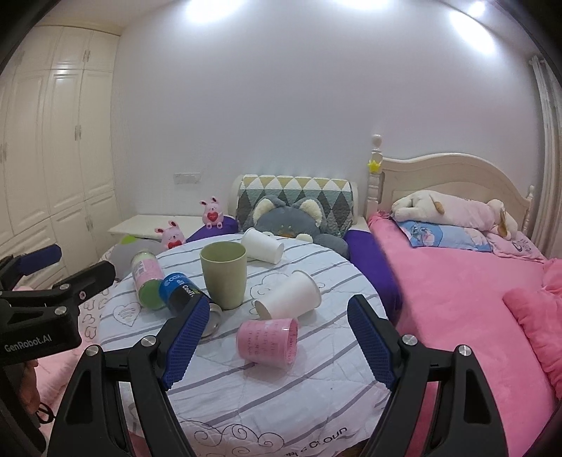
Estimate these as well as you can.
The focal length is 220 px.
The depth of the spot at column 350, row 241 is 97 centimeters.
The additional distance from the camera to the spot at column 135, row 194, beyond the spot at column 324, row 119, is 48 centimeters.
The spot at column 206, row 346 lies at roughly 28 centimeters from the camera.
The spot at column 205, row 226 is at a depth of 110 centimeters.
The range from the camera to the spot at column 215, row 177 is 141 centimeters.
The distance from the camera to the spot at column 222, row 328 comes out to 31 centimeters.
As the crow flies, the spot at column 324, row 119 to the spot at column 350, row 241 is 74 centimeters.
